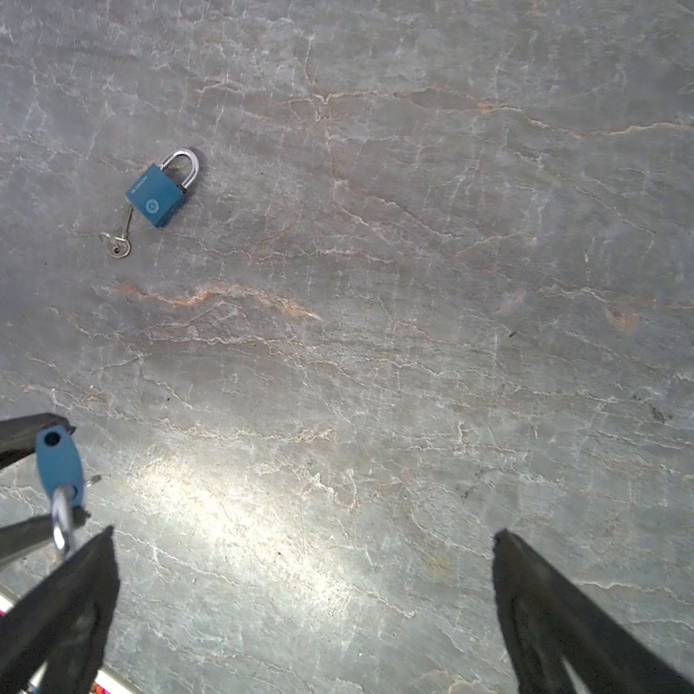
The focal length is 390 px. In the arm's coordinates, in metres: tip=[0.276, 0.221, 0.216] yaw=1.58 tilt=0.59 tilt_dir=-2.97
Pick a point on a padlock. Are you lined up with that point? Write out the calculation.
Padlock: pixel (156, 196)
Going straight down, the gripper lands at: (329, 438)
Offset right in the image ~ -0.136 m
Offset up in the image ~ 0.180 m
Image right, in the arm's axes = (cos(yaw), sin(yaw)) = (cos(1.58), sin(1.58)) = (-0.009, 1.000)
Image up, in the arm's axes = (-sin(yaw), cos(yaw)) = (-1.000, -0.009)
Move = offset right * image right + offset up * image up = -0.136 * (-0.009, 1.000) + 0.180 * (-1.000, -0.009) = (-0.179, -0.138) m
Target = tip + move = (0.276, 0.221) + (-0.179, -0.138) = (0.097, 0.083) m
Distance to move = sqrt((-0.179)**2 + (-0.138)**2) = 0.226 m
Lined up (within 0.02 m)? 0.226 >= 0.02, so no
